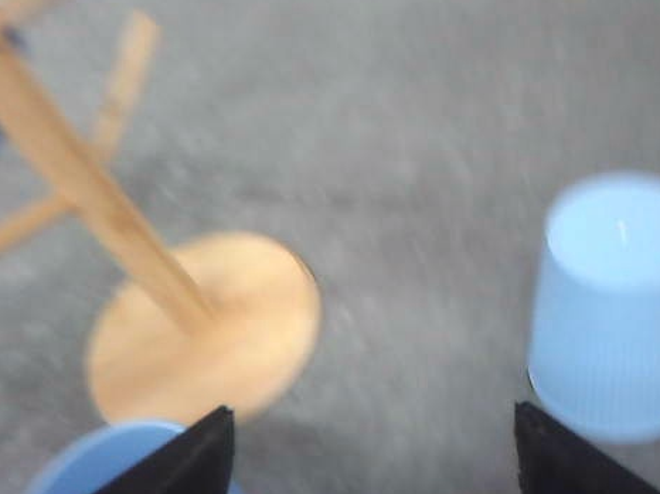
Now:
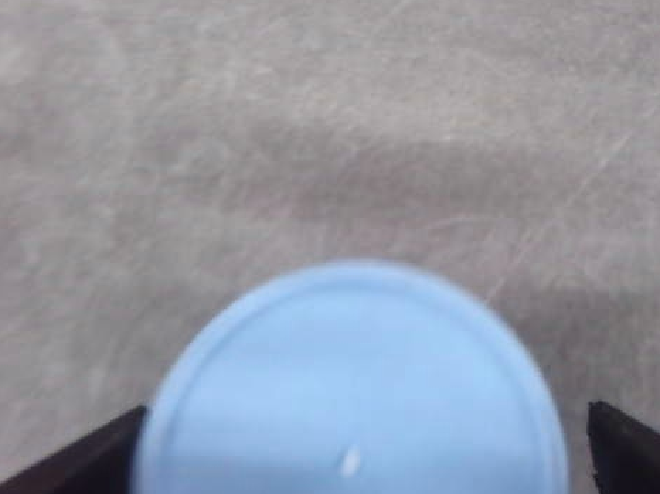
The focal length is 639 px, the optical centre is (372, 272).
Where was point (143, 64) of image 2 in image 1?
[476, 169]
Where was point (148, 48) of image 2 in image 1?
[478, 161]
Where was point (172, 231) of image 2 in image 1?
[492, 244]
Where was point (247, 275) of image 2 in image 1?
[534, 265]
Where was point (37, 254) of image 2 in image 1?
[421, 253]
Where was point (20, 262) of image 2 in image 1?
[412, 257]
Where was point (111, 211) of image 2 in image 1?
[459, 235]
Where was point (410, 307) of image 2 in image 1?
[641, 190]
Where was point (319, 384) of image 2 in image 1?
[607, 211]
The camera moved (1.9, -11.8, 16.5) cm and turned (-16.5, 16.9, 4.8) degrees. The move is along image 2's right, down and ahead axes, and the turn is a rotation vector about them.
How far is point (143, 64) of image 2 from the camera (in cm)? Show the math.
In image 1: (476, 169)
Lens distortion: small
With the camera's turn undone = (476, 169) rotated by (16.5, -16.9, -4.8) degrees = (268, -37)
Shift in x = 268 - 143 = 125 px
Pixels from centre = 268 - 372 = -104 px
Depth = (focal length · move right - pixels from centre · move ahead) / shift = (639 · 1.9 - (-104) · 16.5) / 125 = (1214.1 - (-1716)) / 125 = 2930.1 / 125 = 23.4 cm
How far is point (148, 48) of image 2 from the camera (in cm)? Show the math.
In image 1: (478, 161)
Lens distortion: small
With the camera's turn undone = (478, 161) rotated by (16.5, -16.9, -4.8) degrees = (269, -46)
Shift in x = 269 - 148 = 121 px
Pixels from centre = 269 - 372 = -103 px
Depth = (focal length · move right - pixels from centre · move ahead) / shift = (639 · 1.9 - (-103) · 16.5) / 121 = (1214.1 - (-1699.5)) / 121 = 2913.6 / 121 = 24.1 cm
